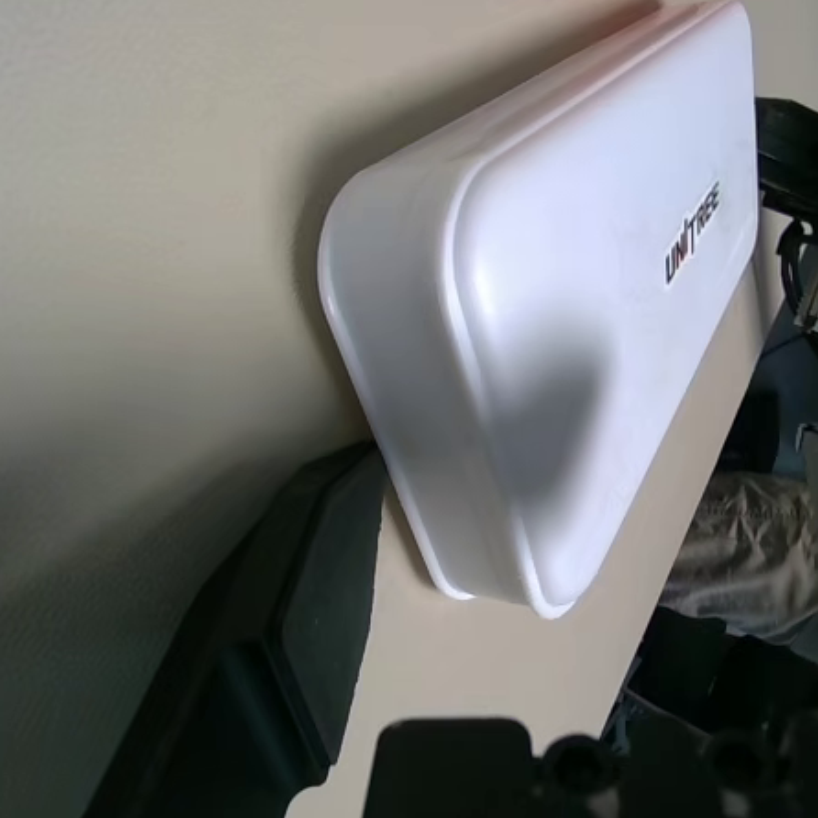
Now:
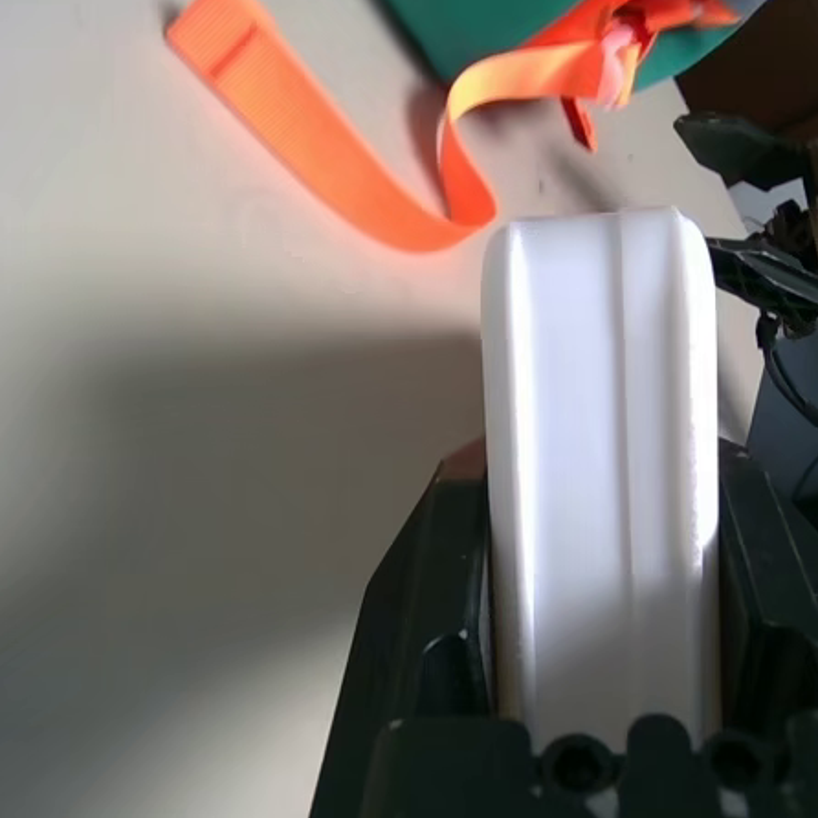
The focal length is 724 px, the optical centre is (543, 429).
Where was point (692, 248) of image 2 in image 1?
moved
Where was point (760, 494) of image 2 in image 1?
on the gripper
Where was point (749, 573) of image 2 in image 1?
on the gripper
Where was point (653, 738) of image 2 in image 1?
on the gripper
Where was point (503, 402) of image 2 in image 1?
moved
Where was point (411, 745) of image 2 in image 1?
on the gripper
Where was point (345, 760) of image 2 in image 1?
on the gripper
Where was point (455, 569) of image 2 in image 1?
on the gripper
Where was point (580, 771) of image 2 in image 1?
on the gripper
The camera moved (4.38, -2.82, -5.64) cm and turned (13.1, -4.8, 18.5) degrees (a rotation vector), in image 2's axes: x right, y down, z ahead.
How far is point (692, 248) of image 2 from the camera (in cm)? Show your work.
In image 1: it moved, so can't triangulate
Depth by eye ≈ 9.3 cm
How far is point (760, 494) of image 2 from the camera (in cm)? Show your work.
In image 1: it moves with the camera, so can't triangulate
Depth by eye ≈ 10.3 cm
